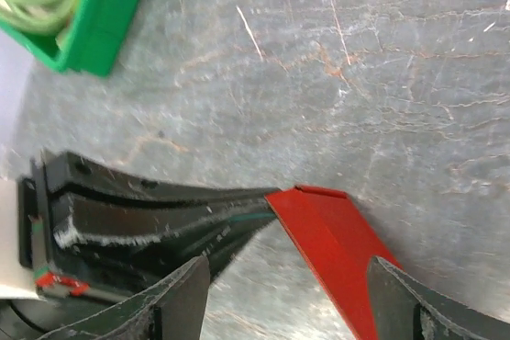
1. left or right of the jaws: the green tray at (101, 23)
I'm going with left.
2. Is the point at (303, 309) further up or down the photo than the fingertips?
The point at (303, 309) is further down in the photo.
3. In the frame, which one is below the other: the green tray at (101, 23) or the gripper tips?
In the frame, the gripper tips are below the green tray at (101, 23).
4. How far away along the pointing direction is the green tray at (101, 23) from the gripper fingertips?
Close to 34.3 centimetres.
